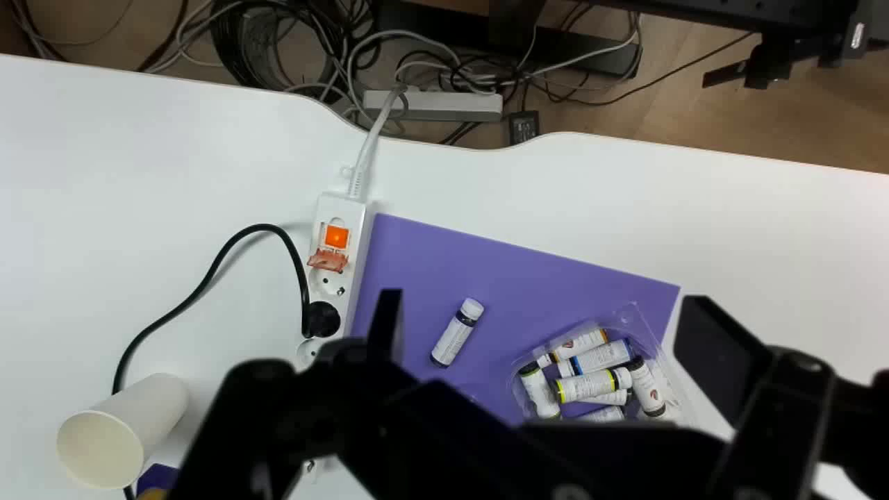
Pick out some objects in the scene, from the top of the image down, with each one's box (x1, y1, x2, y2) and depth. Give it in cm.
1. white power strip: [363, 90, 503, 122], 123.6 cm
2. black power adapter: [508, 110, 540, 145], 128.3 cm
3. white power strip: [295, 193, 371, 372], 50.2 cm
4. purple sheet: [352, 214, 679, 425], 54.4 cm
5. small white bottle: [430, 298, 484, 368], 53.4 cm
6. black power plug: [304, 301, 341, 338], 51.0 cm
7. clear plastic container: [506, 303, 695, 426], 54.5 cm
8. small white bottle: [538, 328, 608, 367], 52.9 cm
9. small white bottle: [557, 339, 634, 378], 52.4 cm
10. small white bottle: [626, 356, 666, 419], 52.8 cm
11. small white bottle: [518, 362, 560, 419], 53.7 cm
12. small white bottle: [553, 367, 633, 404], 51.2 cm
13. white paper cup: [57, 374, 188, 489], 48.1 cm
14. small white bottle: [579, 389, 632, 406], 53.2 cm
15. small white bottle: [576, 406, 625, 423], 54.2 cm

